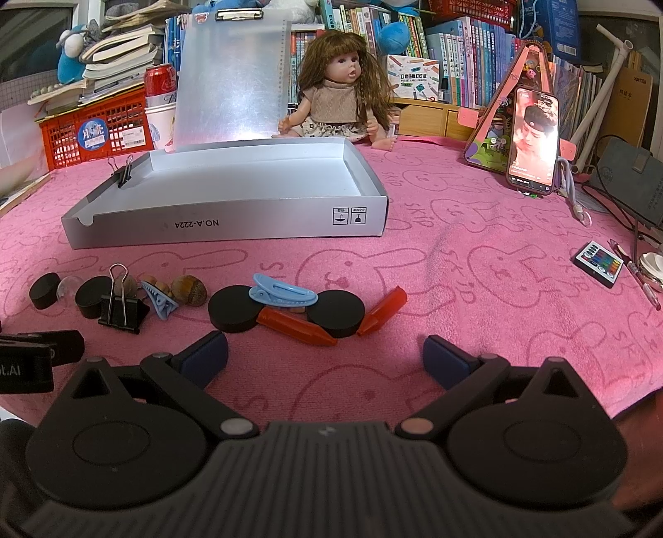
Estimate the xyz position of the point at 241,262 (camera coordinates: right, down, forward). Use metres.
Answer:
(-0.062, 0.000, 0.217)

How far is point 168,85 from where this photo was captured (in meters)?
0.456

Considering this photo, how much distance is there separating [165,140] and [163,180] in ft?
0.741

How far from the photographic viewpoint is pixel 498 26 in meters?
0.487

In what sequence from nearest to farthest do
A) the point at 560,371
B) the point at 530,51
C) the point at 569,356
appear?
the point at 560,371, the point at 569,356, the point at 530,51

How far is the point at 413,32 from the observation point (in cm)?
53.3

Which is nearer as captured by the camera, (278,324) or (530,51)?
(278,324)

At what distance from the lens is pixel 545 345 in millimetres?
154

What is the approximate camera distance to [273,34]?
0.490m

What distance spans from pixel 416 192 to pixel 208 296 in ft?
0.862

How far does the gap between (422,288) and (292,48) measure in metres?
0.565

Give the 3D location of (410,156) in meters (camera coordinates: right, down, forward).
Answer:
(0.138, -0.180, 0.487)

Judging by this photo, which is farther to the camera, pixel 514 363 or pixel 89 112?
pixel 89 112

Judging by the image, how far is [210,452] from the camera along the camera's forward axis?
0.049 metres

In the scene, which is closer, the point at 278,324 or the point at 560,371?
the point at 560,371

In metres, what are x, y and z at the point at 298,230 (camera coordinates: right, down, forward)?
(-0.023, -0.026, 0.241)

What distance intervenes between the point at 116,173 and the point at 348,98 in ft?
1.329

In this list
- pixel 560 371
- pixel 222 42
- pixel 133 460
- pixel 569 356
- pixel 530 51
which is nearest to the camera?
pixel 133 460

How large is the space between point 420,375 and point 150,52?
2.321 feet

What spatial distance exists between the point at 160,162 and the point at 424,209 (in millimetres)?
371

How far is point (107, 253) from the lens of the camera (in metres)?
0.221

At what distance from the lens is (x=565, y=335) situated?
0.159 m

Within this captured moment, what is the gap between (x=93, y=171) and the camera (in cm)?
45.4
